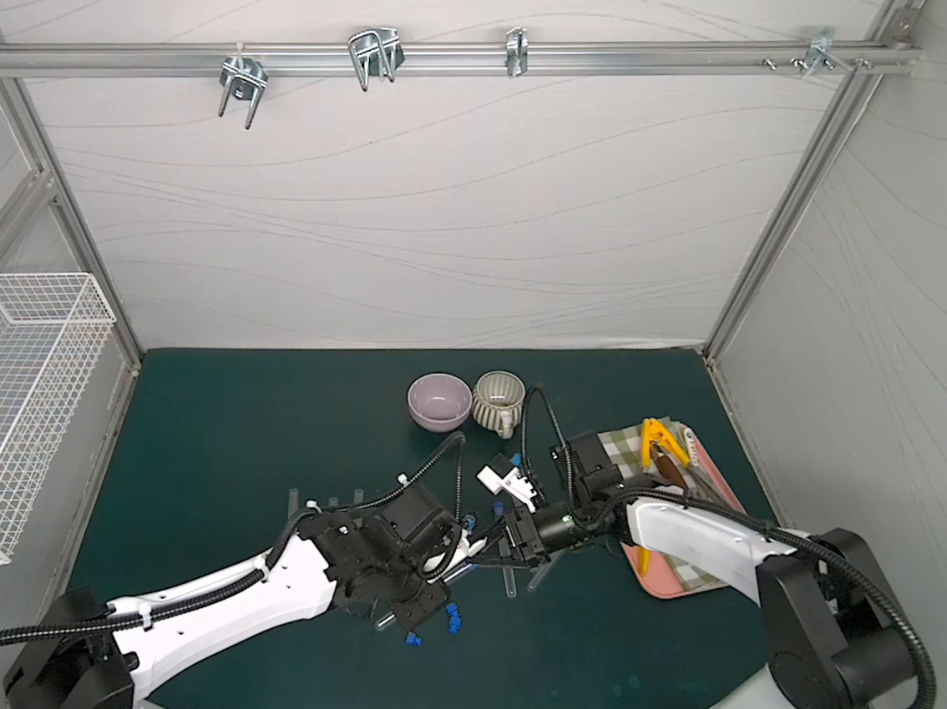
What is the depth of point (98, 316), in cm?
78.6
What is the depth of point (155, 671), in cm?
43.8
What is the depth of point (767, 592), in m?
0.480
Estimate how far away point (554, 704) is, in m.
0.825
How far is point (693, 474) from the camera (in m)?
1.029
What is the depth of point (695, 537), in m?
0.577
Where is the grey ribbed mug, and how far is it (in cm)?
(498, 396), 107.0 cm
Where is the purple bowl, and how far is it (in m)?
(439, 403), 1.120 m
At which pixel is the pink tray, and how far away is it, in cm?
(665, 451), 106.1 cm
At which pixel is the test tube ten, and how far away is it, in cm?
(539, 570), 92.8 cm
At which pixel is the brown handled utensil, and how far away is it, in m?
(670, 470), 1.039 m
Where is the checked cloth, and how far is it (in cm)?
(626, 442), 108.3 cm
